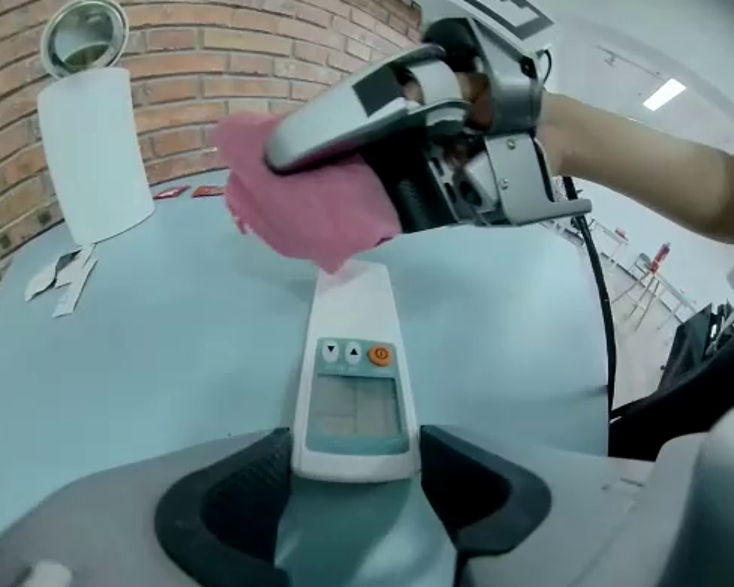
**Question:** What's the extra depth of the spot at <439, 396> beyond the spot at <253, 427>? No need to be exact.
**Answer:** 30mm

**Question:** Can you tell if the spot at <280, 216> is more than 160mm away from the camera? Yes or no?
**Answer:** No

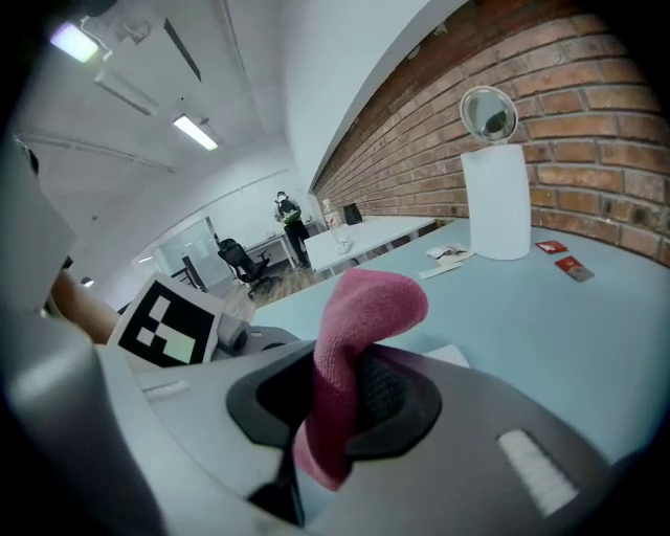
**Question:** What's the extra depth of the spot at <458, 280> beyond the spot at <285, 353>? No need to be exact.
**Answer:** 165mm

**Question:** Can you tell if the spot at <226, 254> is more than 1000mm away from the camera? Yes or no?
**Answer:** Yes

